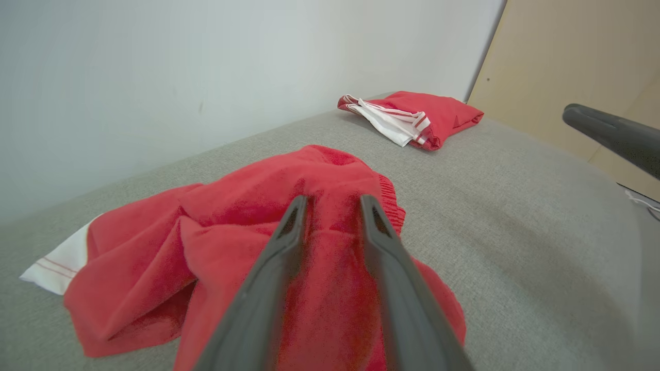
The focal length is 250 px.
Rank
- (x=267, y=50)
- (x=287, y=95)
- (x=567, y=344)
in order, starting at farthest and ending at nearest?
(x=287, y=95), (x=267, y=50), (x=567, y=344)

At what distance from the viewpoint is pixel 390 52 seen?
71.8 centimetres

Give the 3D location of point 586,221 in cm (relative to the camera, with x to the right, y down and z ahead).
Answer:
(31.9, 5.3, 29.1)

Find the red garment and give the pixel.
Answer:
(232,227)

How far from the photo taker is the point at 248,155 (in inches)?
12.46

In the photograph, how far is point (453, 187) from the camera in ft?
1.007

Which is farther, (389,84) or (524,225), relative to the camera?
(389,84)

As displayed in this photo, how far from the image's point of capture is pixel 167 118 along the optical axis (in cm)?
40.4

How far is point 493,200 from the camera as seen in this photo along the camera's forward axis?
0.299 m

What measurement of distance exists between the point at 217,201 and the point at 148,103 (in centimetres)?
34.5

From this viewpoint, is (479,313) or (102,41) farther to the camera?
(102,41)

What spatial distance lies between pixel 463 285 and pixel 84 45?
490 mm

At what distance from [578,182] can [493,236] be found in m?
0.238

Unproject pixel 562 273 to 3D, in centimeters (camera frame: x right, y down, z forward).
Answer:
(22.5, 9.1, 22.8)

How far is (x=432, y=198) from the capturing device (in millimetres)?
282

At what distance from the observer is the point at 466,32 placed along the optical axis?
86.4cm

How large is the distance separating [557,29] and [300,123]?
930mm

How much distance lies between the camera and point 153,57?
1.158ft
